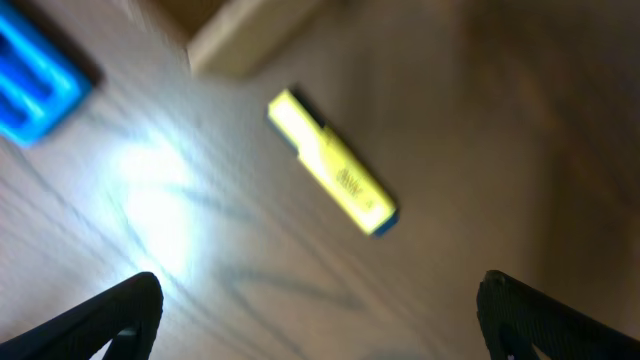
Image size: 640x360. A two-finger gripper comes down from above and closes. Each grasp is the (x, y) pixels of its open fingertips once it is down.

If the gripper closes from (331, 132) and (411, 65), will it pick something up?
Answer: No

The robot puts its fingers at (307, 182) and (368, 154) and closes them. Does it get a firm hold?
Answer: Yes

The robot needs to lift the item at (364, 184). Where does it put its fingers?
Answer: [[309, 190], [366, 144]]

